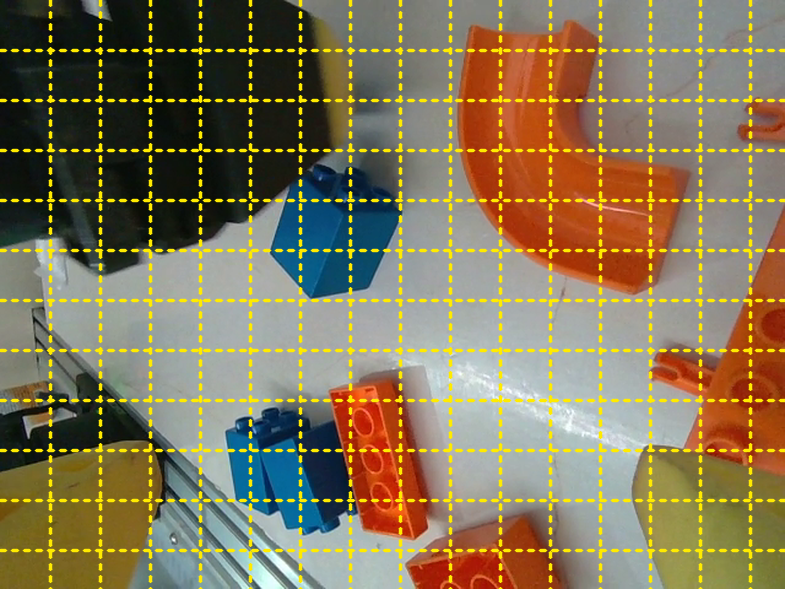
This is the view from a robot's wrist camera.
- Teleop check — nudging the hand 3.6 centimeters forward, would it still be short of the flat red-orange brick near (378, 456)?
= yes
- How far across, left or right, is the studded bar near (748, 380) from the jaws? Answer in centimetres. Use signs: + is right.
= 7.7
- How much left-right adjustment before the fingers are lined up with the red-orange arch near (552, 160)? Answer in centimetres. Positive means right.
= 4.3
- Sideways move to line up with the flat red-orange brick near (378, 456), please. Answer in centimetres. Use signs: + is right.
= -0.7
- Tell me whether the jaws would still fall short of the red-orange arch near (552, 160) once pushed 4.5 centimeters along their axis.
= yes
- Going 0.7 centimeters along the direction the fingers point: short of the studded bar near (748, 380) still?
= yes
